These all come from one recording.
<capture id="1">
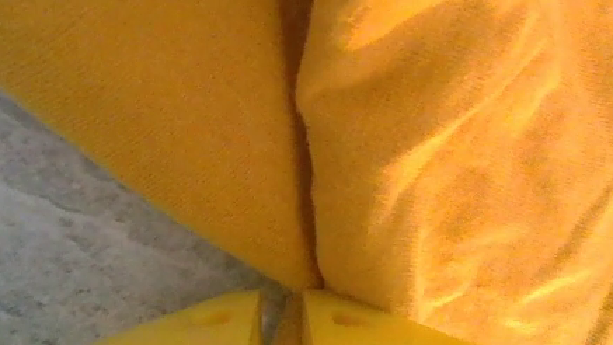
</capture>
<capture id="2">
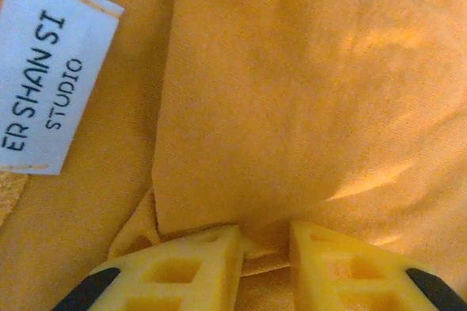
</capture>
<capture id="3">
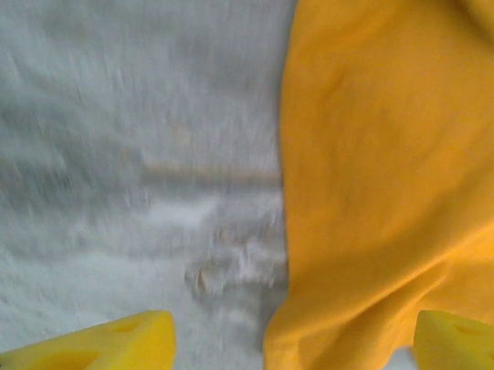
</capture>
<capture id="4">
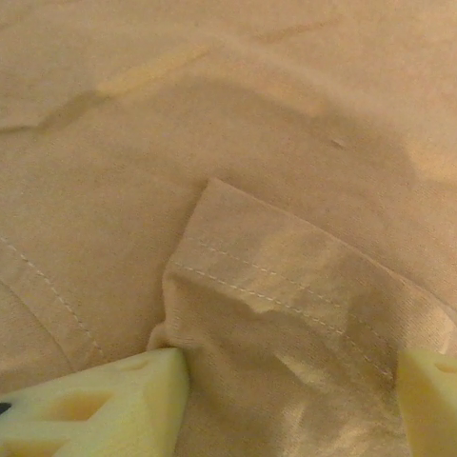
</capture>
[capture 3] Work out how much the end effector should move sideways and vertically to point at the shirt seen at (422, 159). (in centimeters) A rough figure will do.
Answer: right 7 centimeters, up 1 centimeter
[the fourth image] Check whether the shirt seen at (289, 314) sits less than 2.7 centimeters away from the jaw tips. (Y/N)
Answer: Y
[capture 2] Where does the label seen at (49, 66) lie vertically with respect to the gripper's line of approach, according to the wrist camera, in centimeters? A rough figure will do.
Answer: up 5 centimeters
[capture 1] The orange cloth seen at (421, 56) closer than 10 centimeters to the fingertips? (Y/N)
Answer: Y
